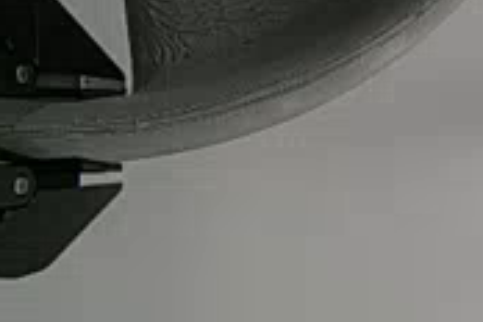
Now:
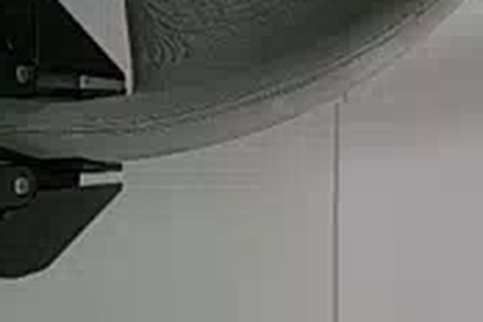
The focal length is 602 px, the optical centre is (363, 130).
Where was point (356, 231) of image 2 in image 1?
out of view
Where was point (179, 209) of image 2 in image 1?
[359, 183]
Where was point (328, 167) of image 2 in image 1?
out of view
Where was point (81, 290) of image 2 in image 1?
[271, 254]
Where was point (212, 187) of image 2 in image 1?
[389, 163]
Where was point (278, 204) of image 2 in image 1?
[448, 178]
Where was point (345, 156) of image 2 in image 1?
out of view
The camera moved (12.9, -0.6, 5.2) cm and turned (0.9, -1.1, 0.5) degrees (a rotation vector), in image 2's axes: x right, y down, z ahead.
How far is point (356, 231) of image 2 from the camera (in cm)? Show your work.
In image 1: out of view, so can't triangulate
Estimated depth ~ 39.8 cm
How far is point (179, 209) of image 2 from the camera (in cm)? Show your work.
In image 1: (359, 183)
Lens distortion: small
Without the rotation = (359, 183) rotated by (-0.9, 1.1, -0.5) degrees = (371, 193)
Shift in x = 371 - 179 = 192 px
Pixels from centre = 371 - 363 = 8 px
Depth = (focal length * move right - pixels from centre * move ahead) / shift = (602 * 12.9 - 8 * 5.2) / 192 = (7765.8 - 41.6) / 192 = 7724.2 / 192 = 40.2 cm
